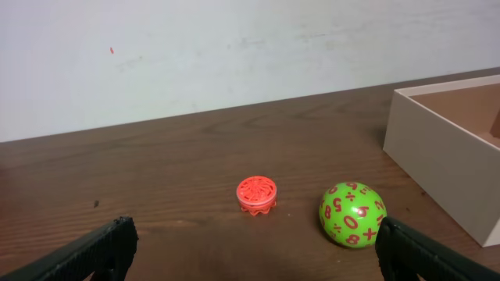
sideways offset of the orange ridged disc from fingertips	right: 0.6 cm
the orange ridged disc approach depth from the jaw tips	18.4 cm
